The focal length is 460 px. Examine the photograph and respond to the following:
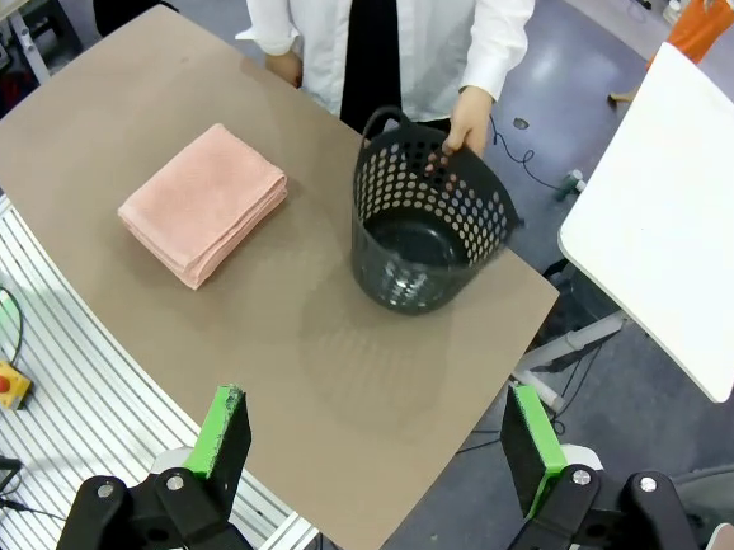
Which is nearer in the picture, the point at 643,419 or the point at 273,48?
the point at 273,48

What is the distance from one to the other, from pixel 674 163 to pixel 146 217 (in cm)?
128.7

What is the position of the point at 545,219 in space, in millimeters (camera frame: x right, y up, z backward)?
(810, 254, -1972)

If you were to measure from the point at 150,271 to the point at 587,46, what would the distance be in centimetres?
301.2

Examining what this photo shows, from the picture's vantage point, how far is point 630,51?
2.666 metres

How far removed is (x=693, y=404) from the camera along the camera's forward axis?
175.4 centimetres

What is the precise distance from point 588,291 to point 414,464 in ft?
3.474

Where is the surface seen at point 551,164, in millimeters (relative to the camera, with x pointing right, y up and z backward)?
(910, 543, -2097)

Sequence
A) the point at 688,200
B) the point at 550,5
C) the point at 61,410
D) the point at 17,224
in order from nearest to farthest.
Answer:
the point at 61,410
the point at 17,224
the point at 688,200
the point at 550,5

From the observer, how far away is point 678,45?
5.900ft

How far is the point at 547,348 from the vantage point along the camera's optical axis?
1.427 meters

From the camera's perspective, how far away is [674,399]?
174.9cm

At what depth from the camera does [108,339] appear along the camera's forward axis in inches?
31.84

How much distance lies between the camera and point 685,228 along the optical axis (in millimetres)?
969

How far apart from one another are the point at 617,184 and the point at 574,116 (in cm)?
155.1

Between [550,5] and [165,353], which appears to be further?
[550,5]

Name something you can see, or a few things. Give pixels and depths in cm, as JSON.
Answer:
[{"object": "black basket", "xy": [427, 219], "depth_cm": 81.1}]

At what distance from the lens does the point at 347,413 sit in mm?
696
